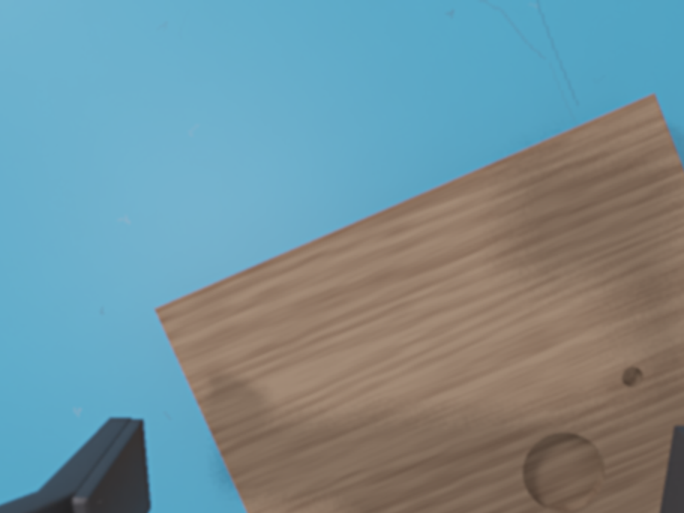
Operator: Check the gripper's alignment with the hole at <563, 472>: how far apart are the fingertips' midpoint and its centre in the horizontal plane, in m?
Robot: 0.041 m.
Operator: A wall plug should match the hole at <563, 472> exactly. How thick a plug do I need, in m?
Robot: 0.020 m.
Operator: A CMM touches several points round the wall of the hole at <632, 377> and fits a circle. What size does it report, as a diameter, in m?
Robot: 0.005 m.
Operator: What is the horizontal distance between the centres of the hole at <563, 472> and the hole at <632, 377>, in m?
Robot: 0.028 m.
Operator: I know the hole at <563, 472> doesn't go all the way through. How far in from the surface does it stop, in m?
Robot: 0.003 m.
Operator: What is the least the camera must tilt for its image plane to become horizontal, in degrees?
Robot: 4 deg.
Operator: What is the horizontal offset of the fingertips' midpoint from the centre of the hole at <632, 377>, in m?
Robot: 0.055 m.
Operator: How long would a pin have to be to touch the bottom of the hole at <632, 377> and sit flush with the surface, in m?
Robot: 0.003 m.
